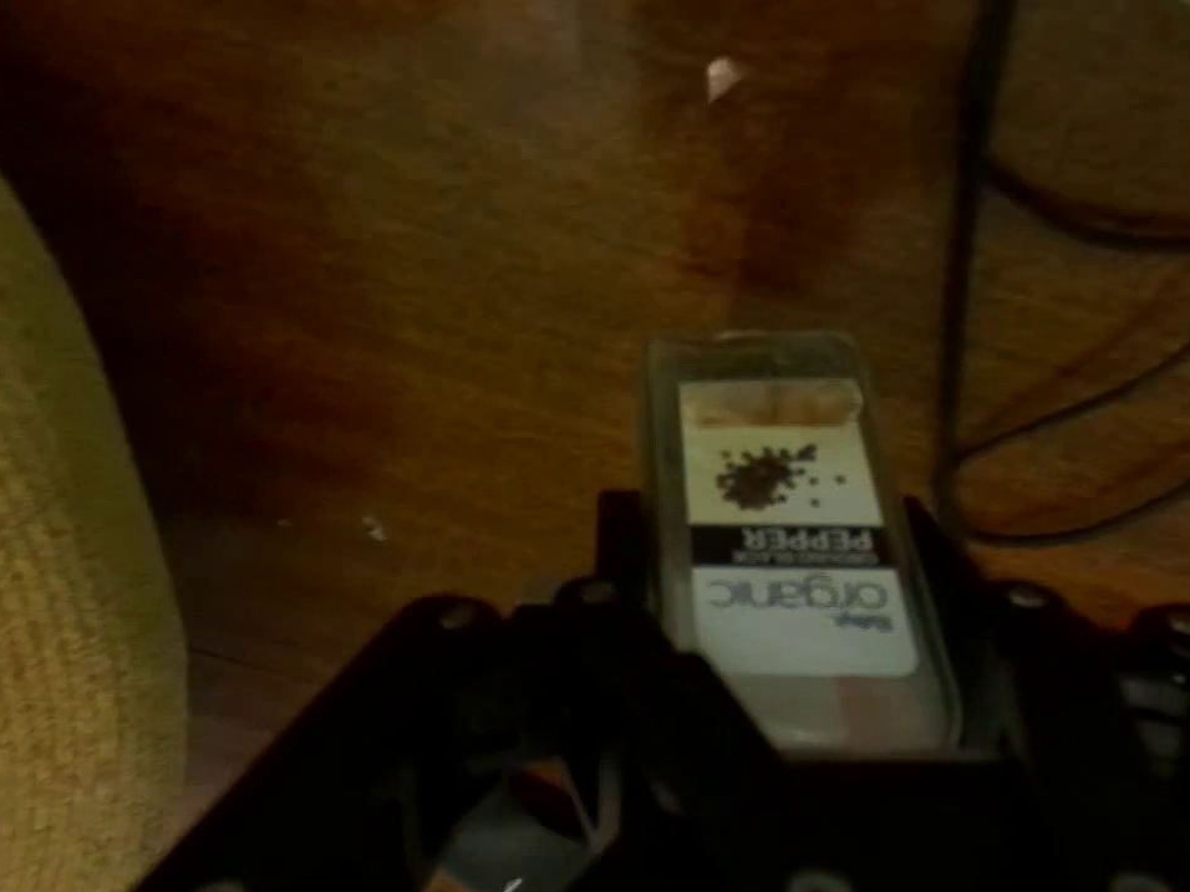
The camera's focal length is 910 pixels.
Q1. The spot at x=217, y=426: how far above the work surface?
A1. about 0 millimetres

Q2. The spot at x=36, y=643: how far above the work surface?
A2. about 92 millimetres

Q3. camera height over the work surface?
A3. about 206 millimetres

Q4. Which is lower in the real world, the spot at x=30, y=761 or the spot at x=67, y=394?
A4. the spot at x=67, y=394

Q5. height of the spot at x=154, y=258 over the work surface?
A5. about 0 millimetres

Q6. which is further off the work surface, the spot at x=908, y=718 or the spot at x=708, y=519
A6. the spot at x=908, y=718

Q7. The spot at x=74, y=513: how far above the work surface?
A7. about 74 millimetres

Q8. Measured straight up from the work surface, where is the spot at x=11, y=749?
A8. about 102 millimetres

